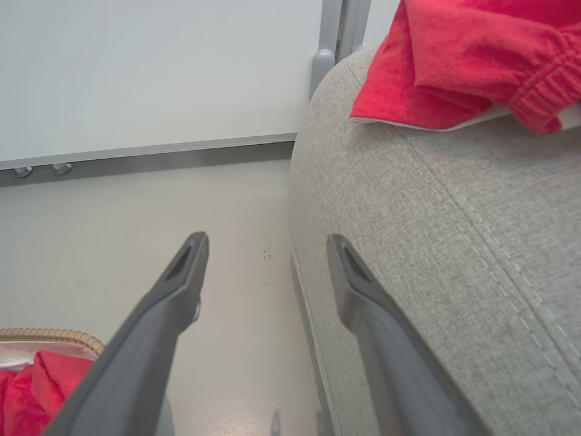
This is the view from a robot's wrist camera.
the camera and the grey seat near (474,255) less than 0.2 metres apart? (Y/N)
Y
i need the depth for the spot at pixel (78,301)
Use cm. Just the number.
43.4
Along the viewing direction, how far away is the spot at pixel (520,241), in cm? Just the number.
13.2
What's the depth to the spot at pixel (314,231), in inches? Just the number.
10.4
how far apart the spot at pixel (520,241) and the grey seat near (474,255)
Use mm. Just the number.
17
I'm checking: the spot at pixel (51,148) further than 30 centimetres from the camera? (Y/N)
Y
